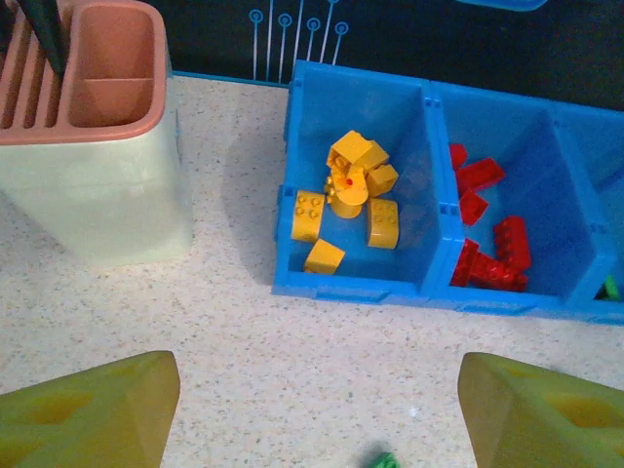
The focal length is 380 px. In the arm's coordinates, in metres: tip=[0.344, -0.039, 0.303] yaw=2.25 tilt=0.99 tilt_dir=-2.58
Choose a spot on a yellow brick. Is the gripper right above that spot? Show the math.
Yellow brick: pixel (308, 205)
Spot straight below the gripper: (260, 424)
Error right in the image: about 0.035 m
Error up in the image: about 0.222 m
Image right, in the arm's axes = (cos(yaw), sin(yaw)) = (cos(2.25), sin(2.25)) = (-0.628, 0.778)
Image up, in the arm's axes = (-sin(yaw), cos(yaw)) = (-0.778, -0.628)
Move = error right * image right + error up * image up = 0.035 * (-0.628, 0.778) + 0.222 * (-0.778, -0.628) = (-0.195, -0.112) m
Target = tip + move = (0.344, -0.039) + (-0.195, -0.112) = (0.149, -0.151) m
Distance to move = sqrt((-0.195)^2 + (-0.112)^2) = 0.225 m
Lined up (within 0.02 m)? 0.225 >= 0.02, so no
